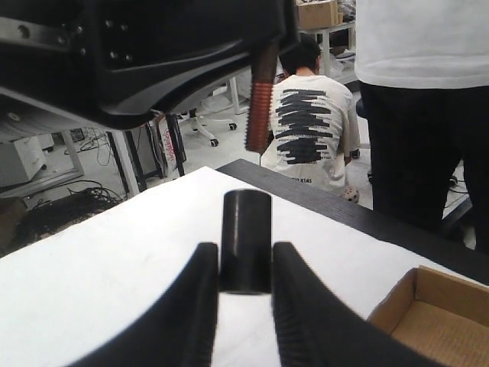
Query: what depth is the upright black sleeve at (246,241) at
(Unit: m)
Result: Looks like 0.115 metres.
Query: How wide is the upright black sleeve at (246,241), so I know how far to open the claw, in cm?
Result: Approximately 1.6 centimetres.
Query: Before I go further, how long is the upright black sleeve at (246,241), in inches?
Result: Probably 1.3 inches.
